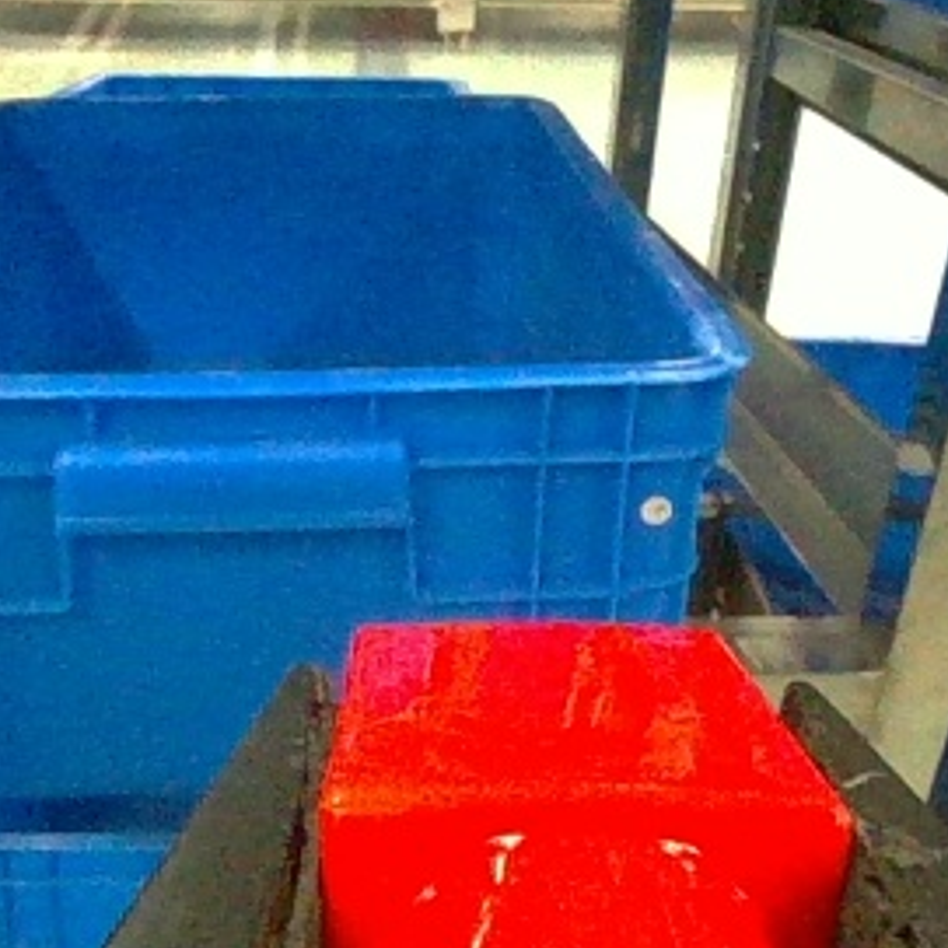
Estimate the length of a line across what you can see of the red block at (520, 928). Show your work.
Actual span ≈ 2.8 cm
Opposite edges: (327, 928), (834, 928)
Apparent span = 834 − 327 = 507 px
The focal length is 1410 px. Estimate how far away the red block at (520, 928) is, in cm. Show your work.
Distance from the camera = focal length × actual span / apparent span = 1410 × 2.8 / 507 = 7.8 cm
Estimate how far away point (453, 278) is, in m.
0.844
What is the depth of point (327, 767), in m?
0.084
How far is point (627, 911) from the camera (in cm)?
7.3
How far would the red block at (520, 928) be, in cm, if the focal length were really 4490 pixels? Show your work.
Distance from the camera = focal length × actual span / apparent span = 4490 × 2.8 / 507 = 24.8 cm
